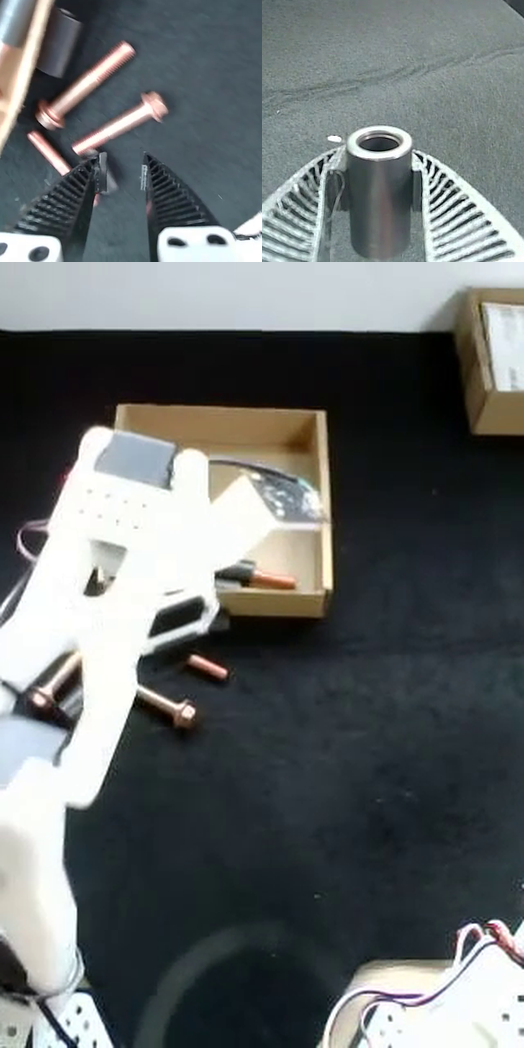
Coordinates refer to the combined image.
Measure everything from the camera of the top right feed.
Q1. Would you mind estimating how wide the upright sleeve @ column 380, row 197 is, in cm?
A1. 2 centimetres

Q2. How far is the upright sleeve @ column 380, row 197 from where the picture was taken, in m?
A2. 0.12 metres

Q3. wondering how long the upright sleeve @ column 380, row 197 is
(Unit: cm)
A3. 4 centimetres

